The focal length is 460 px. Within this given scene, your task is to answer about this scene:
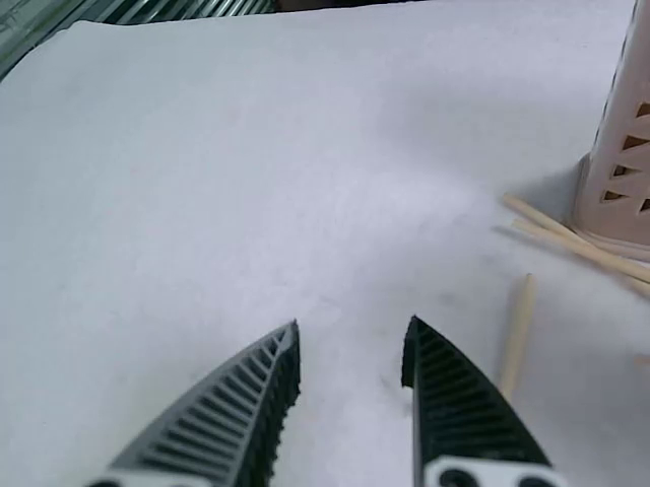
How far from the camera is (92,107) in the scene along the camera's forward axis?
40.6 cm

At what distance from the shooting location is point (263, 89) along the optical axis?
0.369 meters

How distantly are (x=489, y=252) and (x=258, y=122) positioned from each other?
19.7 cm

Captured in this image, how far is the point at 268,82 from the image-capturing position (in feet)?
1.228

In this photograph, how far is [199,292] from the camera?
0.833 ft

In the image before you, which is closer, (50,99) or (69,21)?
(50,99)

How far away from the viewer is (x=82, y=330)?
0.255 metres

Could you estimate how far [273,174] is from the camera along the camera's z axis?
0.303m

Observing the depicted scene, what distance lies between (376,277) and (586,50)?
9.02 inches

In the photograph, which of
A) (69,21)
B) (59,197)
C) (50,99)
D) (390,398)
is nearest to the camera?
(390,398)

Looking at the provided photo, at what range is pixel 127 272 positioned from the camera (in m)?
0.274

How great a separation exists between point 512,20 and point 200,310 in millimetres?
317

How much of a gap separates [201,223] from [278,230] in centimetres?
5.3

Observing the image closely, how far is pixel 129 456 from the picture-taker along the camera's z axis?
81 mm

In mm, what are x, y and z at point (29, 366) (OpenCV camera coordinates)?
(-158, 66, 247)

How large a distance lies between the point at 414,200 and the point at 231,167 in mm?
130

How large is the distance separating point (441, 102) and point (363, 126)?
0.055 metres

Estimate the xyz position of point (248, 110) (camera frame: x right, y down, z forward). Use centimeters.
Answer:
(-5.9, -10.4, 35.5)

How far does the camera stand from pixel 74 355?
246mm

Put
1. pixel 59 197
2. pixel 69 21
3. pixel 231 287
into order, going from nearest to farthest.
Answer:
pixel 231 287, pixel 59 197, pixel 69 21

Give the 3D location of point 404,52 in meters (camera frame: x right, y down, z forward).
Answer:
(0.063, -0.151, 0.362)

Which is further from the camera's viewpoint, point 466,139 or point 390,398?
point 466,139
